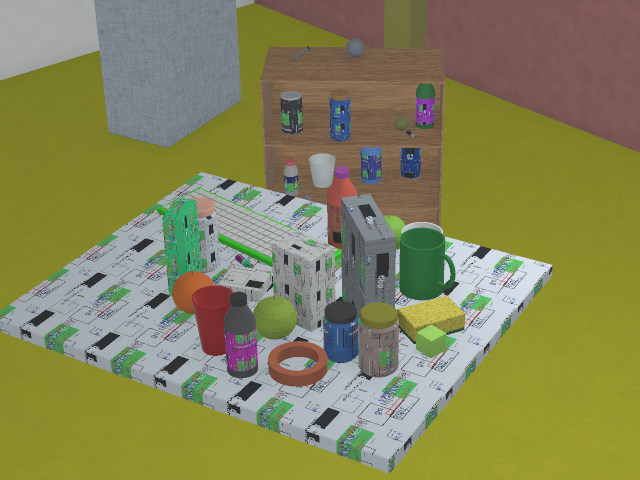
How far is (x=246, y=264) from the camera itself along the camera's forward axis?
261.8 centimetres

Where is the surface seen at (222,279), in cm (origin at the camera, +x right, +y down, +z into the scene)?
(-19.2, 7.8, 253.9)

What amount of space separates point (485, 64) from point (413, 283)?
9.466 feet

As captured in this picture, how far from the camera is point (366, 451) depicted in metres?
2.118

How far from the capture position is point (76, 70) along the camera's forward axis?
5572mm

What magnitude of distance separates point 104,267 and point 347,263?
1.757 ft

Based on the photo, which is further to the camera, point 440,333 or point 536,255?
point 536,255

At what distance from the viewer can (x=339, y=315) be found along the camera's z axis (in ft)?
7.511

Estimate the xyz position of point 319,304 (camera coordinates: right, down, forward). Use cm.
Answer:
(-0.1, 12.1, 241.0)

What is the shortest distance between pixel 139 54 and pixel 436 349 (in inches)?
106.60

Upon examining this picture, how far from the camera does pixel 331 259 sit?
2391 mm

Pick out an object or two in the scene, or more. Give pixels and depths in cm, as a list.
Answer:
- bottle (240,338): 225.6 cm

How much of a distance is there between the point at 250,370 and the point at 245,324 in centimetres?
9.9

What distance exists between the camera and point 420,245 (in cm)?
254.6

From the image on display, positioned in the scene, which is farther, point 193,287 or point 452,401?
point 452,401

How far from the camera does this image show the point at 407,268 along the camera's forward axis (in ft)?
8.164

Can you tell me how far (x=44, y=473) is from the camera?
3.262 metres
